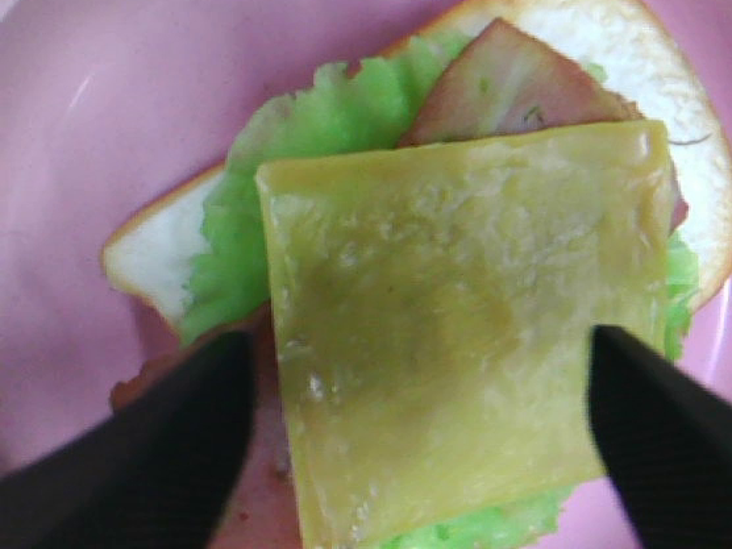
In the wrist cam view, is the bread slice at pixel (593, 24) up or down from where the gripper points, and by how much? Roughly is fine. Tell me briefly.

The bread slice at pixel (593, 24) is 0.06 metres up.

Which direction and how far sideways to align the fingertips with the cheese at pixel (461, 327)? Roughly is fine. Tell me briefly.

From here, 0.01 metres to the right.

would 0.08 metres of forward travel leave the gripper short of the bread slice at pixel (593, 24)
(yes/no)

no

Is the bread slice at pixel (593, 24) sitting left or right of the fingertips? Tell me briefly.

It's right for the bread slice at pixel (593, 24).

